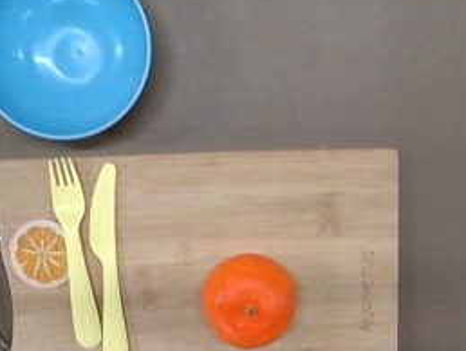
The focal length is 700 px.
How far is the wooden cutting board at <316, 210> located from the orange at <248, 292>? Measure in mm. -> ~96 mm
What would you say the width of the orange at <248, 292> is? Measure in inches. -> ~2.8 in
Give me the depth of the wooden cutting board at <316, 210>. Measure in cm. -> ~57.9 cm
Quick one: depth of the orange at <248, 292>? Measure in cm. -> ~53.4 cm
